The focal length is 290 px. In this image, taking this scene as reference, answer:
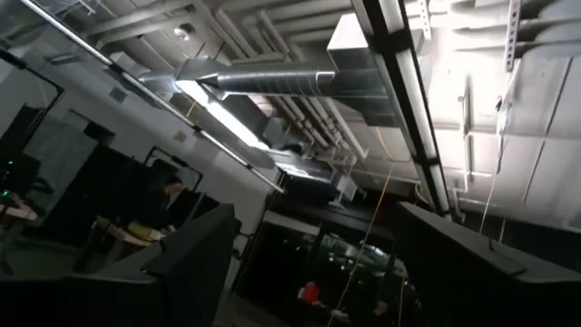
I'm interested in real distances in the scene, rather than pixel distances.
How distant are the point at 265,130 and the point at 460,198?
10.267ft

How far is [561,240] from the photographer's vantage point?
13.271ft

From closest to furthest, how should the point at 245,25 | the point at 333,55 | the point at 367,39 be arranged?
the point at 367,39 → the point at 333,55 → the point at 245,25

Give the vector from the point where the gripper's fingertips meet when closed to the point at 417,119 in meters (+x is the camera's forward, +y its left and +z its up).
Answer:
(1.846, -0.824, 0.332)

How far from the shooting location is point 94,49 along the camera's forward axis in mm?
3364

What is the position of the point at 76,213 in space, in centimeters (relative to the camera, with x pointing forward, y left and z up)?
(408.6, 302.7, -65.4)

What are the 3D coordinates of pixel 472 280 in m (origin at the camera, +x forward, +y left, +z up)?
(0.068, -0.042, -0.027)

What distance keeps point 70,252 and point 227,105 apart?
3055 millimetres

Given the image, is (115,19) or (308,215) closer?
(115,19)

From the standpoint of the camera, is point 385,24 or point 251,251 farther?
point 251,251

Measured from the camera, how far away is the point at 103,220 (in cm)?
330.8

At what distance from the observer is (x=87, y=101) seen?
420.8cm

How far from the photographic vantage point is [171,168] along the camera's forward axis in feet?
14.233

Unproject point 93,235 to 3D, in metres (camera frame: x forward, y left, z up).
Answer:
(3.313, 2.267, -0.788)

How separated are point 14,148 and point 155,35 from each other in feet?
6.962

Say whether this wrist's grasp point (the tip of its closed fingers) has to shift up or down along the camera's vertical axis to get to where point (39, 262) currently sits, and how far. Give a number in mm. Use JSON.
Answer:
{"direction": "down", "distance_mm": 1160}

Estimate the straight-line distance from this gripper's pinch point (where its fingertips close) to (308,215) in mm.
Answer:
5632

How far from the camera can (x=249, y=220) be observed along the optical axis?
5633 millimetres

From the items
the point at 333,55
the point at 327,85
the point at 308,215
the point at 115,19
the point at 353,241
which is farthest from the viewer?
the point at 308,215

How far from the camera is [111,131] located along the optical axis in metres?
4.374

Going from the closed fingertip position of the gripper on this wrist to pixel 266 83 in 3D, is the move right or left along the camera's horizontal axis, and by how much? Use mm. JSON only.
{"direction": "left", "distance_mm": 246}

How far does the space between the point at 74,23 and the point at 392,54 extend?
3923mm

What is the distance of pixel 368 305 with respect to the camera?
4.385 meters

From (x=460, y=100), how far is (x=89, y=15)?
411.8 cm

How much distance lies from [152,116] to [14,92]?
1.640 m

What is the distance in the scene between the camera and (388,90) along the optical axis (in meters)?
1.810

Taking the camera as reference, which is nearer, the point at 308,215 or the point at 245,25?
the point at 245,25
